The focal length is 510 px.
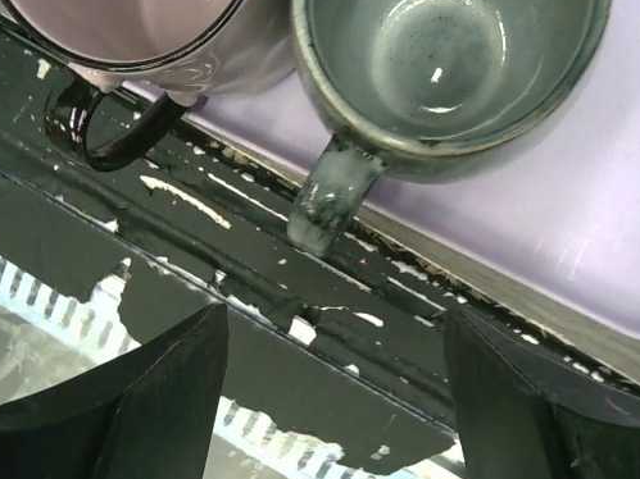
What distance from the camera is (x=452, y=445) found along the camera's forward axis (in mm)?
236

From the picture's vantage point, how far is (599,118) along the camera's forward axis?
7.94 inches

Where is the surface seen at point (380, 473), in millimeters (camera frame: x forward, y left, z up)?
(246, -30, -117)

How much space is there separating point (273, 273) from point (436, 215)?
81 millimetres

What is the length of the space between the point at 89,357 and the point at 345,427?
0.141 m

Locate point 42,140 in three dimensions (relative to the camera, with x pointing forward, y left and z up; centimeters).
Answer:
(25.6, 13.7, 4.9)

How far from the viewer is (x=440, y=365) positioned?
23.2 cm

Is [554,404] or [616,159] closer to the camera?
[554,404]

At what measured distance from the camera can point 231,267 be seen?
246 mm

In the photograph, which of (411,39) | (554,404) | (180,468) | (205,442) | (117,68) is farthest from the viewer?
(411,39)

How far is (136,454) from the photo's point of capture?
0.278 feet

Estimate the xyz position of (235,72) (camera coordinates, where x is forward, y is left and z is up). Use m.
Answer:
(0.176, 0.029, 0.057)

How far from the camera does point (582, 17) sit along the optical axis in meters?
0.129

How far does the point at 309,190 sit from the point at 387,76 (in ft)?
0.291

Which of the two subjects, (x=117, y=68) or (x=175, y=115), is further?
(x=175, y=115)

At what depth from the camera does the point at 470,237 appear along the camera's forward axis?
0.719 ft

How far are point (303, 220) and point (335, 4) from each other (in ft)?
0.246

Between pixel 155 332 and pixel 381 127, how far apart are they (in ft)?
0.575

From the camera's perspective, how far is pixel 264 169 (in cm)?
23.6

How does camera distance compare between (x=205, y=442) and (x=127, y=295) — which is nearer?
(x=205, y=442)

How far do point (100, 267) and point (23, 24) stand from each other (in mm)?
135

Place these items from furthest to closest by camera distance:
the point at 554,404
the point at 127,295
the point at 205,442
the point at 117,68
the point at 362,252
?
the point at 127,295, the point at 362,252, the point at 117,68, the point at 205,442, the point at 554,404

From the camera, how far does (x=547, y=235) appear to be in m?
0.212
